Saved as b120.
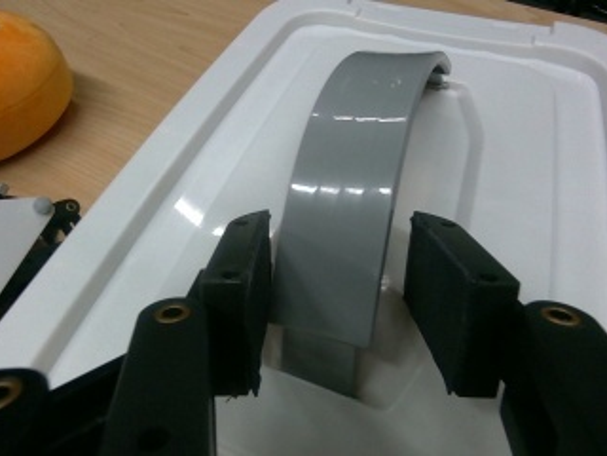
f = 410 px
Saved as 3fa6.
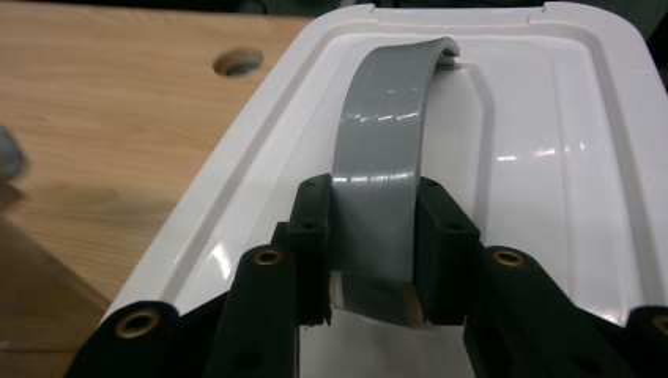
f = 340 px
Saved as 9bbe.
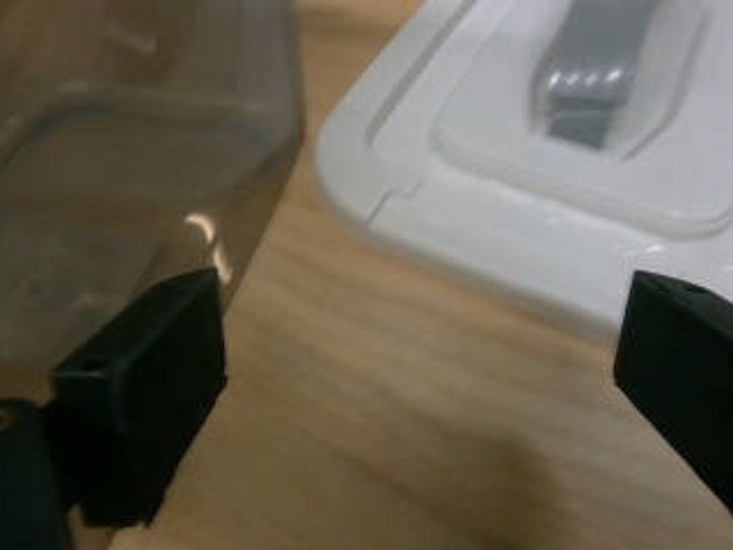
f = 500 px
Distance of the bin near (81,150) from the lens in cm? 19.5 centimetres
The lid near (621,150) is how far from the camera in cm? 17.5 centimetres
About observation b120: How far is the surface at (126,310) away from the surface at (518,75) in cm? 17.4 centimetres
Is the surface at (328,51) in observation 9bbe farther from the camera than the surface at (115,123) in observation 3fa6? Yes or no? No
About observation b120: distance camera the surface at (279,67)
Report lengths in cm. 18.6 centimetres
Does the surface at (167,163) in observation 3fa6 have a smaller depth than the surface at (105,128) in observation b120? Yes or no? Yes
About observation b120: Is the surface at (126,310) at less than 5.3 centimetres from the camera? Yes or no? No
